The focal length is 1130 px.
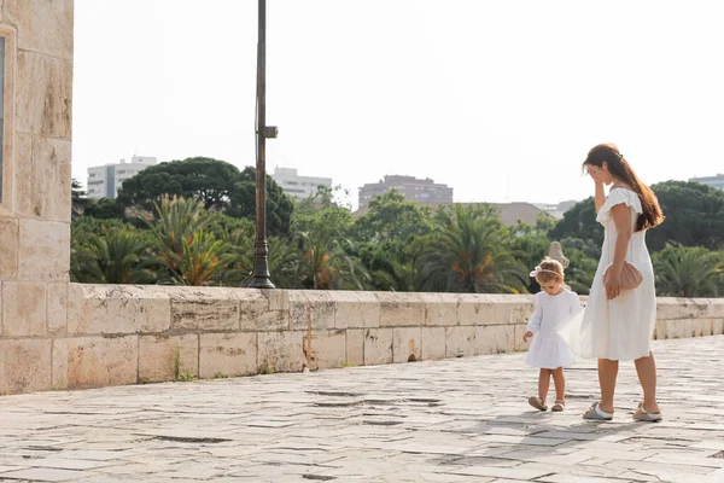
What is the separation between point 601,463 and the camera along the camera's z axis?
15.6ft

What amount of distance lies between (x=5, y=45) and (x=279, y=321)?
3.93m

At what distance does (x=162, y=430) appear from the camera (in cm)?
591

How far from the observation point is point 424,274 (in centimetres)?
3234

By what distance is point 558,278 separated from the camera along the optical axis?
768 cm

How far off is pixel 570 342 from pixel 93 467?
324 centimetres

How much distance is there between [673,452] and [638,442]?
39cm

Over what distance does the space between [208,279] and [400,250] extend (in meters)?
19.8

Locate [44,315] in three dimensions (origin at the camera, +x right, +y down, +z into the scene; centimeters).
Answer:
(-240, 56, 853)

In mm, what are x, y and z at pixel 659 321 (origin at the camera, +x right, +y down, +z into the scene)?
(5930, 1600, 22516)

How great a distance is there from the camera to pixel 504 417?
670 cm

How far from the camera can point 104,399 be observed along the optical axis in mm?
7844

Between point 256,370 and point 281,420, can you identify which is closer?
point 281,420

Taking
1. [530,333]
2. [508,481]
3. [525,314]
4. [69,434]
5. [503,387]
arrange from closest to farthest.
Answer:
[508,481] < [69,434] < [530,333] < [503,387] < [525,314]

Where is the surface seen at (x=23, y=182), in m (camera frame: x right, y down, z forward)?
(-2.55, -0.44, 8.50)

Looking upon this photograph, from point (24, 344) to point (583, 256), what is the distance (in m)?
49.9

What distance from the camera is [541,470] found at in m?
4.51

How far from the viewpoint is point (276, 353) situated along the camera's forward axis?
11.0m

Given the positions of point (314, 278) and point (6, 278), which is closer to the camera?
point (6, 278)

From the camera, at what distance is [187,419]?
6434 millimetres

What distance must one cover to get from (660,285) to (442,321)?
26.6 m

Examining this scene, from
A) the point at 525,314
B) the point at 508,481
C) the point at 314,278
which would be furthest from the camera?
the point at 314,278

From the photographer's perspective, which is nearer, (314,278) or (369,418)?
(369,418)
